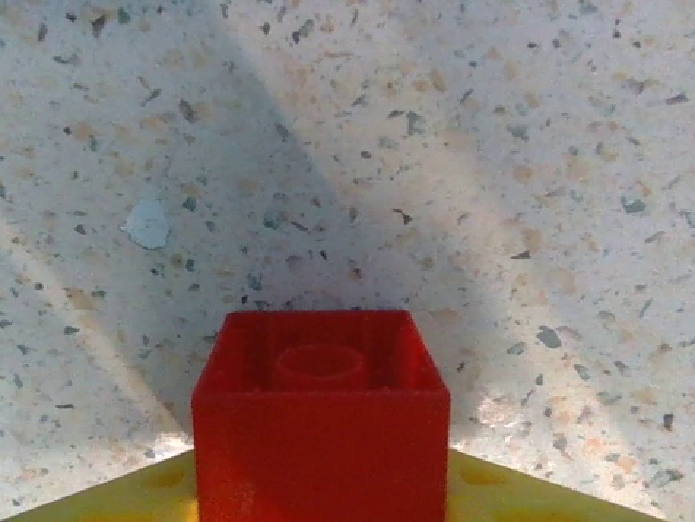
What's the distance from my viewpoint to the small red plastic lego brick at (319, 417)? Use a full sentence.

The scene depth at the small red plastic lego brick at (319, 417) is 7.1 centimeters.

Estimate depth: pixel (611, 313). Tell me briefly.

Looking through the camera, pixel (611, 313) is about 10.3 centimeters away.

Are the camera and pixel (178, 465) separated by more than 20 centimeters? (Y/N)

N

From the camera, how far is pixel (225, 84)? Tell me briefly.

Looking through the camera, pixel (225, 84) is about 9.0 centimeters away.

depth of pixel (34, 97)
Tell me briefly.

Measured from the camera, pixel (34, 97) is 8.9 centimeters away.

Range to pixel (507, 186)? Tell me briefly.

Pixel (507, 186) sits 9.7 centimeters from the camera.

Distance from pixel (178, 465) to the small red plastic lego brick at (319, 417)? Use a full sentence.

Measured point to point, the small red plastic lego brick at (319, 417) and pixel (178, 465) are 2.6 centimeters apart.

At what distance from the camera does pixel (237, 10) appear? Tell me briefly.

The distance from the camera to pixel (237, 10) is 8.8 centimeters.

